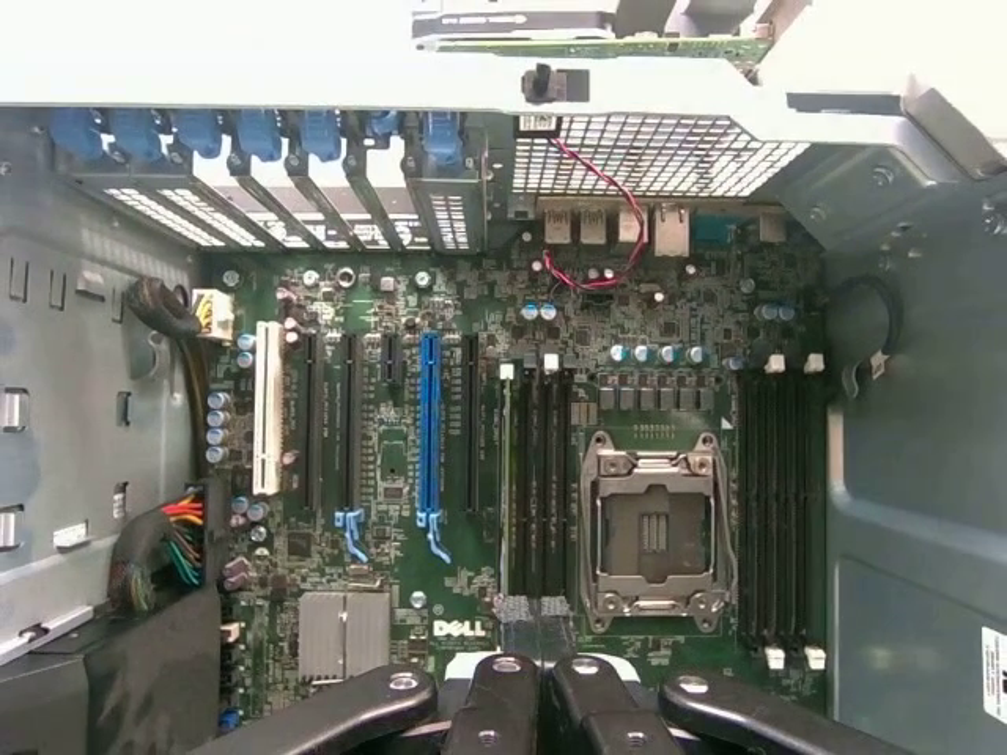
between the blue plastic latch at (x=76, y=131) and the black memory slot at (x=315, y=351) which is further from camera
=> black memory slot
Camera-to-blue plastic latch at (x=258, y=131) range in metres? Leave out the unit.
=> 0.202
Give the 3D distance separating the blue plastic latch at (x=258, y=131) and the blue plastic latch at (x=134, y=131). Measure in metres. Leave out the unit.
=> 0.043
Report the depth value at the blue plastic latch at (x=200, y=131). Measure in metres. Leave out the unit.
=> 0.203
